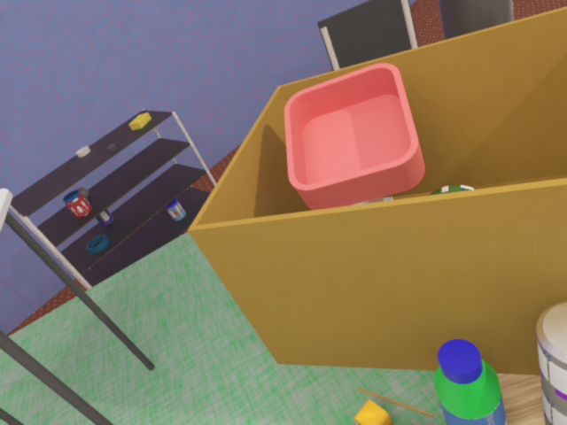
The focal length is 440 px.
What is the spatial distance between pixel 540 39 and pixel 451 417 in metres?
0.410

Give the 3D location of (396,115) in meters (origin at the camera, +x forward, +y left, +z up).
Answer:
(0.498, -0.129, 0.110)

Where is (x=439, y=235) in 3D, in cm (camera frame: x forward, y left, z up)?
(32.7, -11.7, -1.7)

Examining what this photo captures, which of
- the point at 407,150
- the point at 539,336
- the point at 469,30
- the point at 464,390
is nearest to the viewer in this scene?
the point at 539,336

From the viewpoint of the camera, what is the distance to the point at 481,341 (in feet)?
1.294

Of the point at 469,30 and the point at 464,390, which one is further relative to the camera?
the point at 469,30

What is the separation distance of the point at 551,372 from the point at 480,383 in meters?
0.048

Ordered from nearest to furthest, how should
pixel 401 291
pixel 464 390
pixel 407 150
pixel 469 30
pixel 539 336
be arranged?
pixel 539 336
pixel 464 390
pixel 401 291
pixel 407 150
pixel 469 30

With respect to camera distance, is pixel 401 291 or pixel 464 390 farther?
pixel 401 291

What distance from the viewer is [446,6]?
0.572 m

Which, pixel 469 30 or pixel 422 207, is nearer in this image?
pixel 422 207

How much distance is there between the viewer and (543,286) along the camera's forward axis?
33.2 centimetres

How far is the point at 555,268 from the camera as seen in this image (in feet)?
1.044

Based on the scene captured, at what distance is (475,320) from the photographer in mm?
379

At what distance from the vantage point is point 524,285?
337 mm

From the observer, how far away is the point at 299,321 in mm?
454

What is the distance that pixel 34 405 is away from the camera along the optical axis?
632mm

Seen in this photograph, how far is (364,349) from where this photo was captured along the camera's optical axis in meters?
0.454

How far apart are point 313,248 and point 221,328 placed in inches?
11.44

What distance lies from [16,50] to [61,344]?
7.373 feet

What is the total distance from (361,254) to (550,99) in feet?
1.135

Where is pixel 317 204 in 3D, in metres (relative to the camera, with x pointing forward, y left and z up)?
(0.468, -0.036, 0.008)

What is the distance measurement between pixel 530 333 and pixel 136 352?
1.504ft
